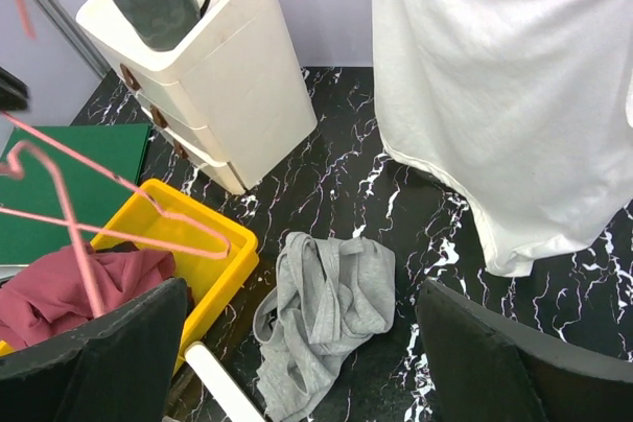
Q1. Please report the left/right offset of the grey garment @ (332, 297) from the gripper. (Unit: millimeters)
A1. Right by 35 mm.

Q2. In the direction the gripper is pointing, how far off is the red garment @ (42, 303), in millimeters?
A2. Approximately 138 mm.

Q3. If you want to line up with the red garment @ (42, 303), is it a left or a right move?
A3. Left.

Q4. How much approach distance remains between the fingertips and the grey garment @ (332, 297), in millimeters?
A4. Approximately 158 mm.

